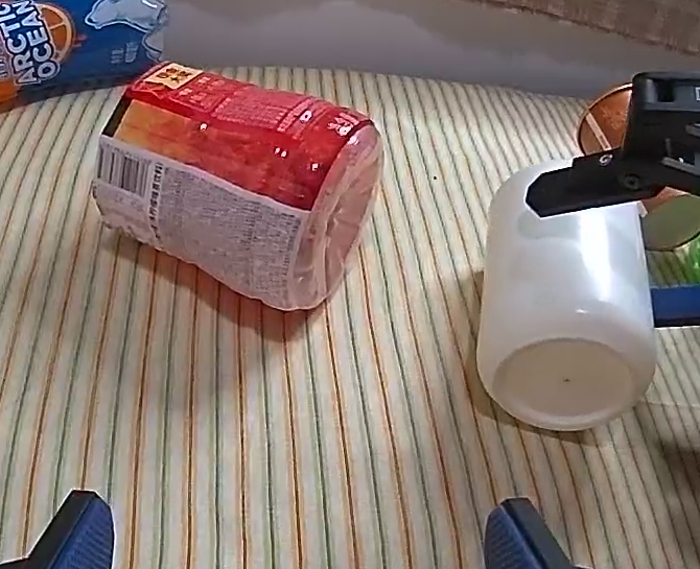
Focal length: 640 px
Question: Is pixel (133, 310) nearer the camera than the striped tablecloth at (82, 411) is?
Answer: no

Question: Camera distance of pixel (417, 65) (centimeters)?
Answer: 45.4 centimeters

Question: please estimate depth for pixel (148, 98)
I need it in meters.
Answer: 0.232 meters

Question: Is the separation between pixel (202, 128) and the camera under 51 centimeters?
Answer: yes

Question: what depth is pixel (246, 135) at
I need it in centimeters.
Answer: 22.0 centimeters

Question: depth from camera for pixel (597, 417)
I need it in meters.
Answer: 0.238 meters

